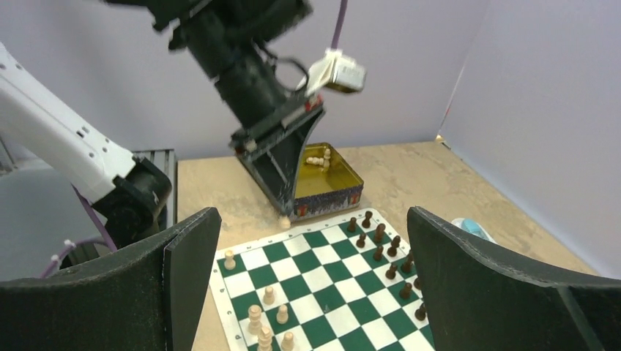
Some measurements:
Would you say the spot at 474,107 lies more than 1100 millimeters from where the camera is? Nope.
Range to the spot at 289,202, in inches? 13.7 inches.
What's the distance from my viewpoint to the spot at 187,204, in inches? 23.3 inches.
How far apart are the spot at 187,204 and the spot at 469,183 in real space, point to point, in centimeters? 63.2 centimeters.
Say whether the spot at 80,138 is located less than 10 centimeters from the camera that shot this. Nope.
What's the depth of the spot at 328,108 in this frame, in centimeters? 78.2 centimeters.
